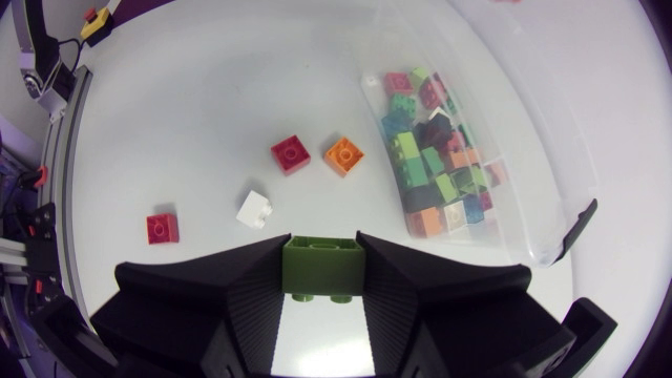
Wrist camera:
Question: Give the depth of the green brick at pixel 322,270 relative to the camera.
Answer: The distance between the camera and the green brick at pixel 322,270 comes out to 0.090 meters.

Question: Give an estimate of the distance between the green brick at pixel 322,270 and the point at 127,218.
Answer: The distance of the green brick at pixel 322,270 from the point at 127,218 is about 0.280 meters.

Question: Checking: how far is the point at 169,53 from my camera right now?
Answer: From the viewpoint of this photo, the point at 169,53 is 0.298 meters away.

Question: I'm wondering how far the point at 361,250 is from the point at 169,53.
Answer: The straight-line distance between the point at 169,53 and the point at 361,250 is 0.421 meters.

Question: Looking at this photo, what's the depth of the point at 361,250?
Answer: The depth of the point at 361,250 is 0.092 meters.

